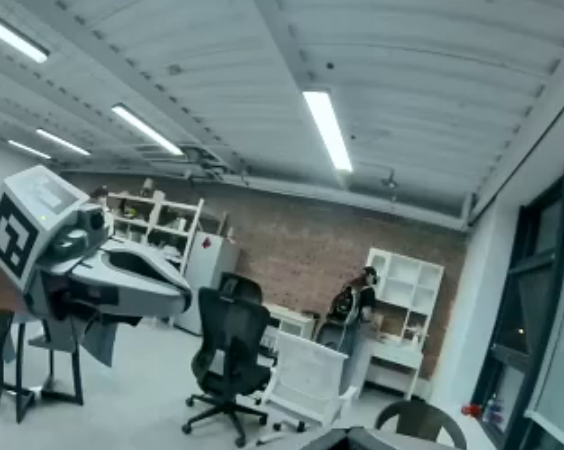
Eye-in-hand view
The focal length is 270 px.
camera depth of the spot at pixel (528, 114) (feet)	4.9
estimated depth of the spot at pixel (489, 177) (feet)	7.9
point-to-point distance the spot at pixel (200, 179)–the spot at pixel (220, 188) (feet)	1.5
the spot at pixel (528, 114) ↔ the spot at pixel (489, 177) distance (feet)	3.6
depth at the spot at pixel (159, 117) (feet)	12.6
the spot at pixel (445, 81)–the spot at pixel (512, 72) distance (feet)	1.5
